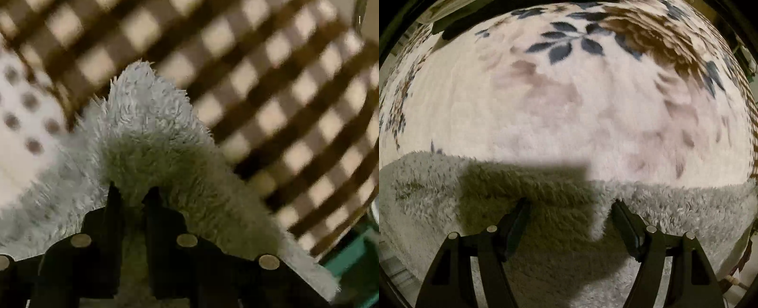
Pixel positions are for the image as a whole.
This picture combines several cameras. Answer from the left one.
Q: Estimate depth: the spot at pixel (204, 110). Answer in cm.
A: 16.9 cm
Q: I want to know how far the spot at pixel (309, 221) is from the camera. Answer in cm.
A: 19.3 cm
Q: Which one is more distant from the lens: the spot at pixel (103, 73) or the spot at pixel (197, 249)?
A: the spot at pixel (103, 73)
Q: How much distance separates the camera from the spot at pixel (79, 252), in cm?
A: 7.4 cm
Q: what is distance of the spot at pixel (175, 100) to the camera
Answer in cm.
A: 14.1 cm
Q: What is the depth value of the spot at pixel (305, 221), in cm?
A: 19.3 cm
